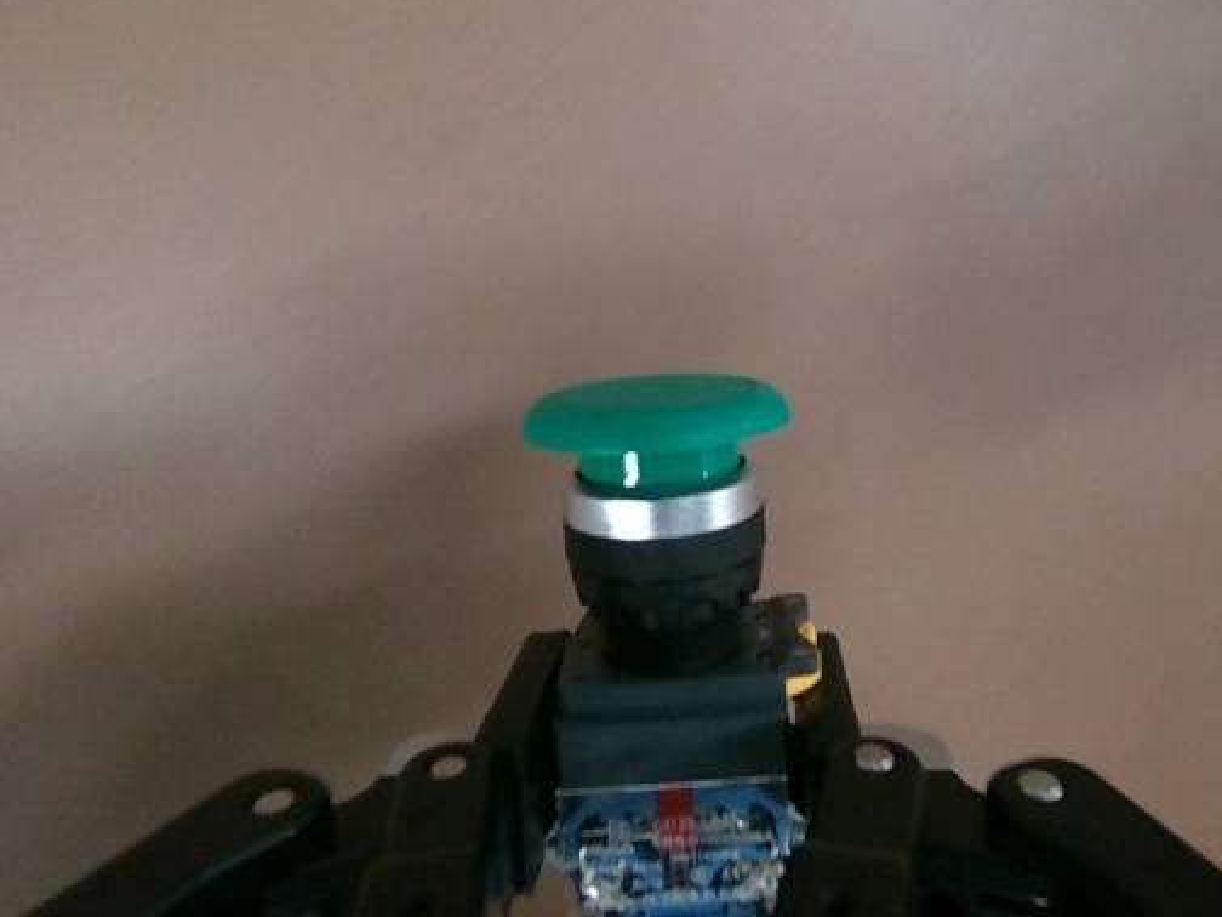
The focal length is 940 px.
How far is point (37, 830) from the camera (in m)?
0.299
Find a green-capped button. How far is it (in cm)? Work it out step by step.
Pixel: (648, 433)
Edges: (524, 435), (762, 435)
Apparent span = 762 - 524 = 238 px
Real span ~ 3.4 cm
Depth = focal length * real span / apparent span = 940 * 3.4 / 238 = 13.4 cm
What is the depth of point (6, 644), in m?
0.288
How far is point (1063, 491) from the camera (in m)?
0.301
